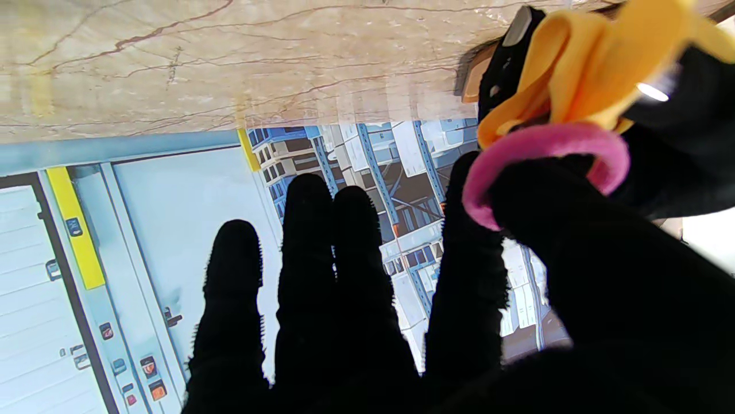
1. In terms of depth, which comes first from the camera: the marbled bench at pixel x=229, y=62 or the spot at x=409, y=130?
the marbled bench at pixel x=229, y=62
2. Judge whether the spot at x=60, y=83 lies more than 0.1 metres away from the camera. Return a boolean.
true
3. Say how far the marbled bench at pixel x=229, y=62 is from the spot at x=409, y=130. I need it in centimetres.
46 centimetres
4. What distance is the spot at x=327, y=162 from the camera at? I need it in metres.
0.54 metres
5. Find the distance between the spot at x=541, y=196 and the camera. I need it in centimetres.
7 centimetres
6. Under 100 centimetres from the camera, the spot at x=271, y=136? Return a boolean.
true
